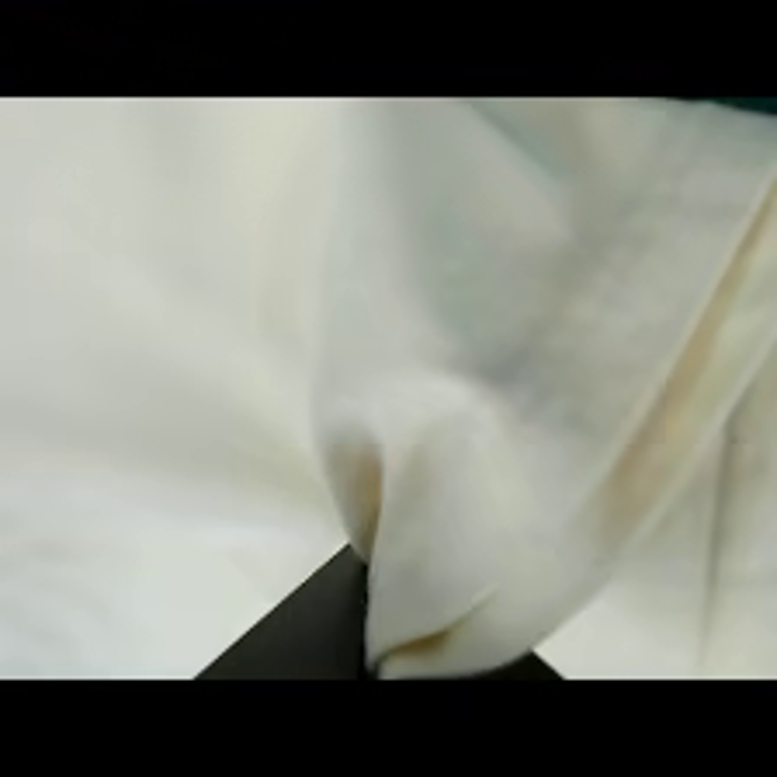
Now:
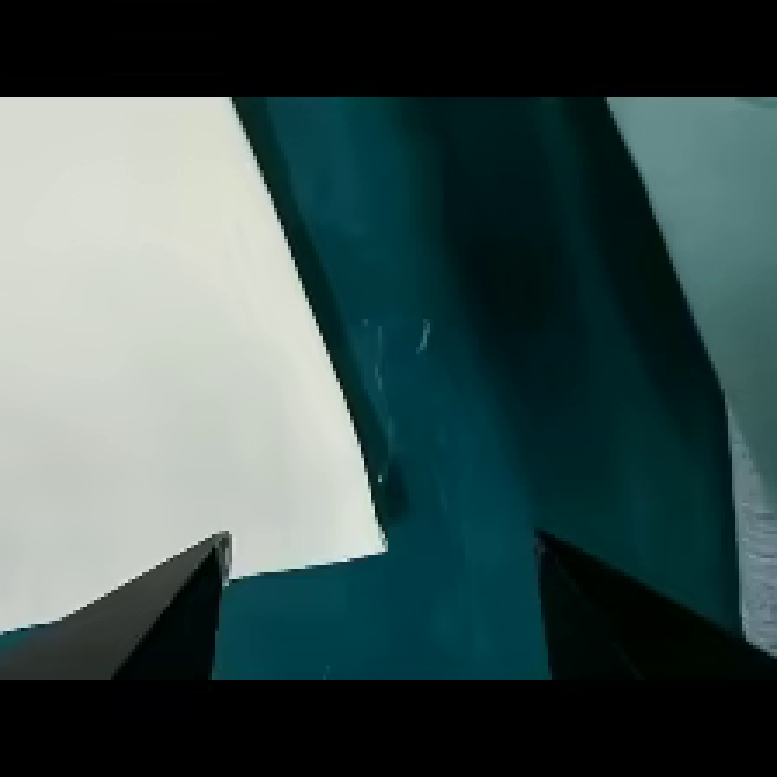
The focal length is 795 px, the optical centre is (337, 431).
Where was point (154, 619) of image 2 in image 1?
on the gripper
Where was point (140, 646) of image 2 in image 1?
on the gripper
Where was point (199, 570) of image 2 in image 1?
on the gripper
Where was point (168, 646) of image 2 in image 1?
on the gripper
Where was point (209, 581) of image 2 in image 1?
on the gripper
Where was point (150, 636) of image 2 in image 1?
on the gripper
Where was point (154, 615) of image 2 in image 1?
on the gripper
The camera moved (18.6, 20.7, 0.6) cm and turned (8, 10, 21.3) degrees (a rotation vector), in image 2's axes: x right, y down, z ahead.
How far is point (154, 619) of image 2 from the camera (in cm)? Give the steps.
Same point in image 1: it moves with the camera, so can't triangulate
Depth ≈ 12.9 cm
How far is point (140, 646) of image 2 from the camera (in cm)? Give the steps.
Same point in image 1: it moves with the camera, so can't triangulate
Depth ≈ 12.4 cm
